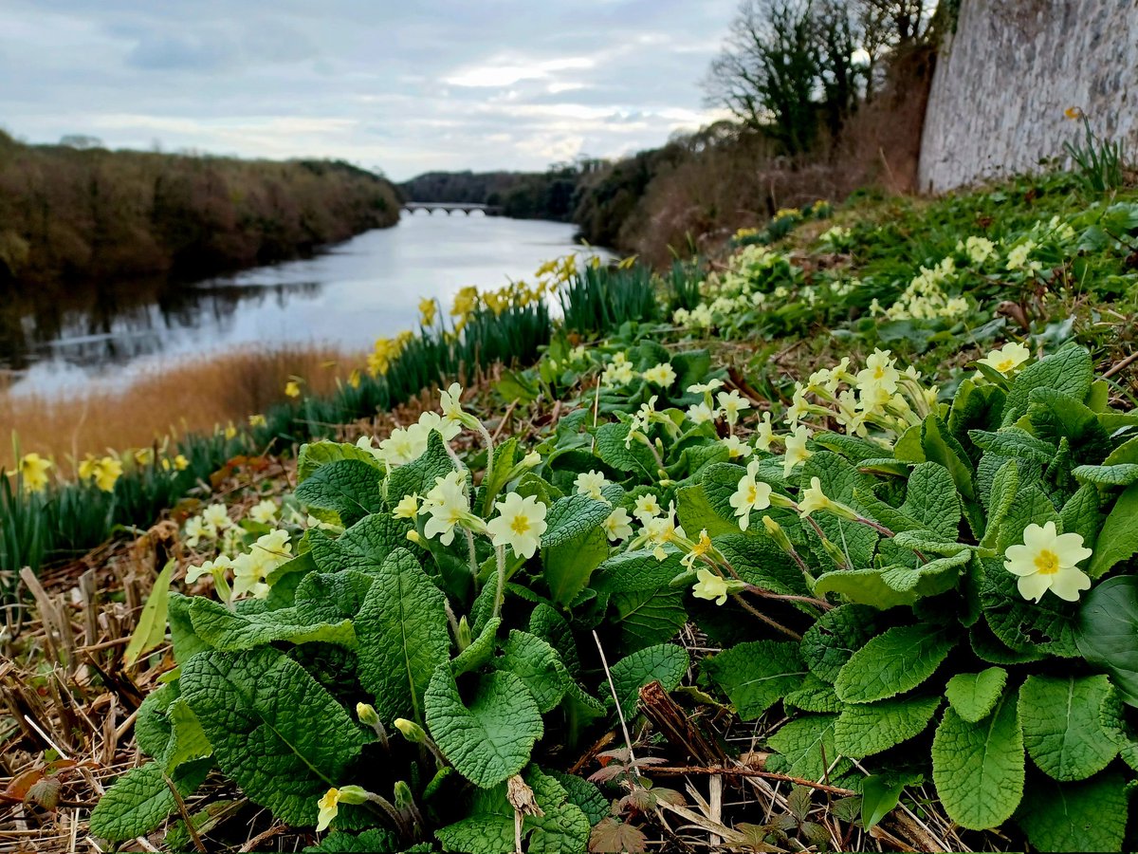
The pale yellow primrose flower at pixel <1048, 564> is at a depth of 34.0 cm.
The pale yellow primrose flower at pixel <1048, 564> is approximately 3.2 cm in width.
